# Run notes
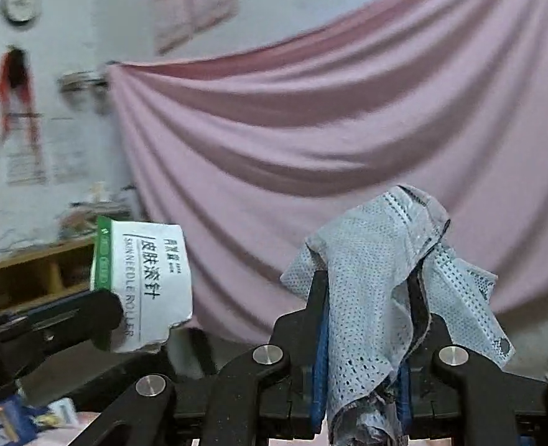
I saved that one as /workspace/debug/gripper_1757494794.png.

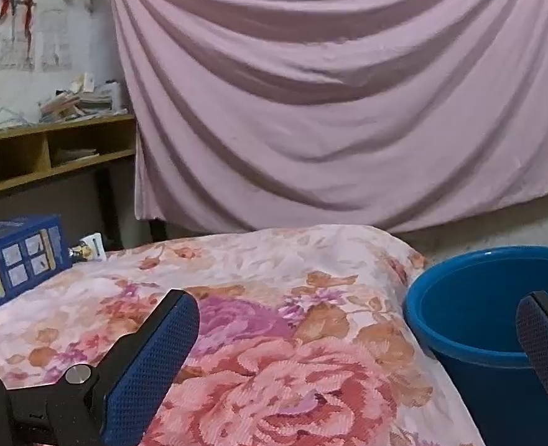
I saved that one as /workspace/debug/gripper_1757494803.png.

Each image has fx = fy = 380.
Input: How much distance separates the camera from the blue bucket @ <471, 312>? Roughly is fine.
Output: 48 cm or so.
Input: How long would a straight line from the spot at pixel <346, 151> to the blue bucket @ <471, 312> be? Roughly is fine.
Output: roughly 80 cm
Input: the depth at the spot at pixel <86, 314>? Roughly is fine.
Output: It's about 34 cm away.
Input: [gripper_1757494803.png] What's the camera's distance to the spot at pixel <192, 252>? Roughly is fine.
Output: About 53 cm from the camera.
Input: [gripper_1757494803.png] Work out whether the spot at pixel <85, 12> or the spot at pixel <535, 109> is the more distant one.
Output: the spot at pixel <85, 12>
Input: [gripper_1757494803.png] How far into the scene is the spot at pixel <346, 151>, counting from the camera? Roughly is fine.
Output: I'd estimate 119 cm.
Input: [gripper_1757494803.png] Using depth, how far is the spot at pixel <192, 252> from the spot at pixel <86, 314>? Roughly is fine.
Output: Roughly 21 cm in a straight line.
